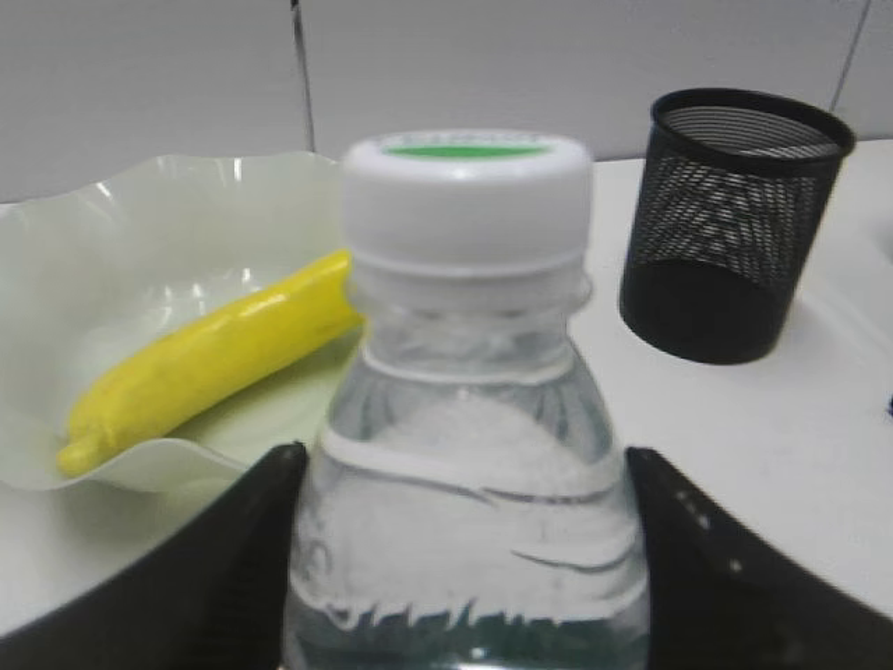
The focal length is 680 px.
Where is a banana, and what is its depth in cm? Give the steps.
Pixel: (209, 362)
Opposite edges: (67, 438), (344, 287)
Apparent size = √((344 − 67)² + (438 − 287)²) = 315 px
True size ≈ 11.3 cm
Depth = focal length × true size ÷ apparent size = 680 × 11.3 ÷ 315 = 24.4 cm
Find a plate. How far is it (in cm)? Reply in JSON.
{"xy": [140, 237], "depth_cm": 33.6}
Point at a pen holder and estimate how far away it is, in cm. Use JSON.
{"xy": [733, 224], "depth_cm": 28.6}
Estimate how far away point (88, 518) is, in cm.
24.0
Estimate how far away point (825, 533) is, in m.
0.246
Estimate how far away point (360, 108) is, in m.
0.450
